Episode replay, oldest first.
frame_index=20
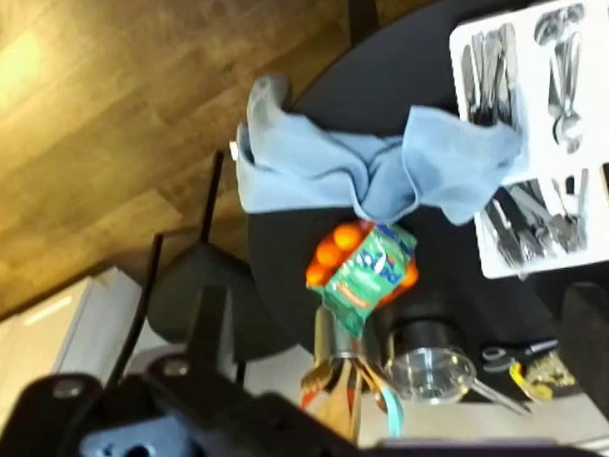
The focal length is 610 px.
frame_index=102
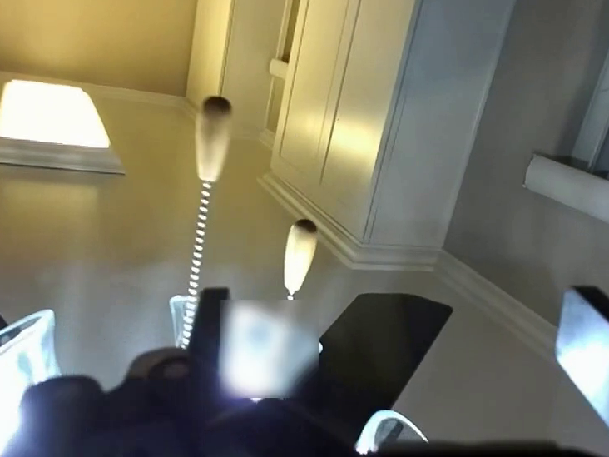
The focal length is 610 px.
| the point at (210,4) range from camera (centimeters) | 385.8 |
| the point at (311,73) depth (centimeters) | 251.4 |
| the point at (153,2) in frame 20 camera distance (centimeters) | 157.3 |
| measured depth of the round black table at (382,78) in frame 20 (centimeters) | 63.9 |
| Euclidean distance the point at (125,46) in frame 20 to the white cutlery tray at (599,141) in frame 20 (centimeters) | 135.8 |
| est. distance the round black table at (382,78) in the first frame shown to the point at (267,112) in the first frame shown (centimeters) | 12.5 |
